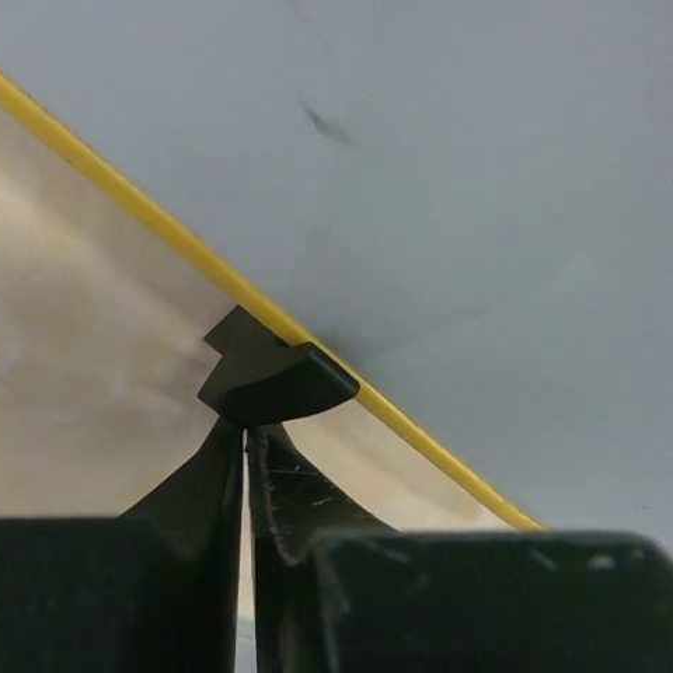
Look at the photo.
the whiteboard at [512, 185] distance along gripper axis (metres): 0.03
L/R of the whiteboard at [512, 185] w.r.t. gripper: right
